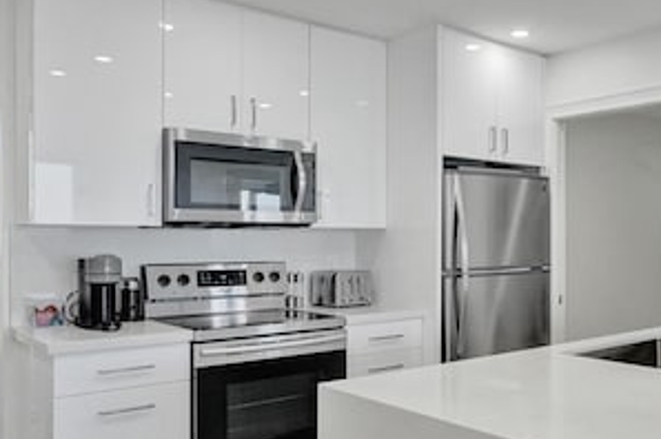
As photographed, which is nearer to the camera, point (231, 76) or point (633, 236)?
point (231, 76)

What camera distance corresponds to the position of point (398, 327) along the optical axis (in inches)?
140

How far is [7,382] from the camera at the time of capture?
10.5 feet

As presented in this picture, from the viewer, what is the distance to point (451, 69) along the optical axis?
368cm

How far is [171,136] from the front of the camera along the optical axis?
318 cm

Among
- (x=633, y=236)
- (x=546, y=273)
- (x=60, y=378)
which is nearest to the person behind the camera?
(x=60, y=378)

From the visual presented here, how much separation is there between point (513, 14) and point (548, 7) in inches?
7.3

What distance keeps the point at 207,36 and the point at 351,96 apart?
855mm

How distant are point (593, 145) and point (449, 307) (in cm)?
210

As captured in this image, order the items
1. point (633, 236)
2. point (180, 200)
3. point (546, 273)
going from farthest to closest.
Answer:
point (633, 236) > point (546, 273) > point (180, 200)

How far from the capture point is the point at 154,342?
2.86 metres

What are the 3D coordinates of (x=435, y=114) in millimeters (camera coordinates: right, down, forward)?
(552, -542, 3629)

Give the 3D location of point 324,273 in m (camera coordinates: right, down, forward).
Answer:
(-0.02, 0.30, 3.91)

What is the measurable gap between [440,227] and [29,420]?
2.03 m

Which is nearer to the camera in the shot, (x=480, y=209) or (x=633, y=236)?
(x=480, y=209)

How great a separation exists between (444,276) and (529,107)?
46.4 inches

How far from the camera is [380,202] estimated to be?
3908 mm

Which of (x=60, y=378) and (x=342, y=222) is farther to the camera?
(x=342, y=222)

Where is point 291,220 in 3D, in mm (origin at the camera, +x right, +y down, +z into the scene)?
(-178, 7, 3527)

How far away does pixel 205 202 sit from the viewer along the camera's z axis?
3.28 m

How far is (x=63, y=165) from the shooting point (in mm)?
2961

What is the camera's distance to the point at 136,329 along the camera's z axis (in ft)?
10.1

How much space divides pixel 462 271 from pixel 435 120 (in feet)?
2.61
